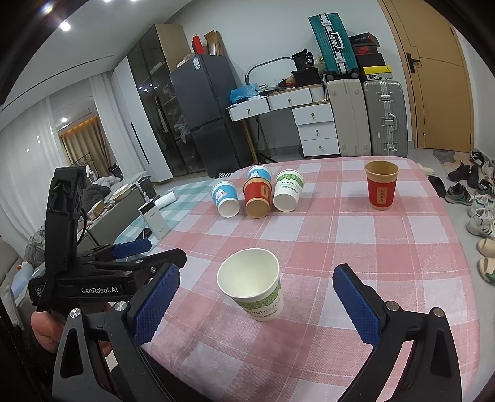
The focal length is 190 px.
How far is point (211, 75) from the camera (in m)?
1.601
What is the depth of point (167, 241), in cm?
48.6
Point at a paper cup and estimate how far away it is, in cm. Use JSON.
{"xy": [224, 194], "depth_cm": 47.9}
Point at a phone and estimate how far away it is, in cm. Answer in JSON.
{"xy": [147, 233], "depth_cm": 76.9}
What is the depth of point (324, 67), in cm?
126.5
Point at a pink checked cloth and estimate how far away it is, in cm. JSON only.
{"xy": [406, 251], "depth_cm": 23.5}
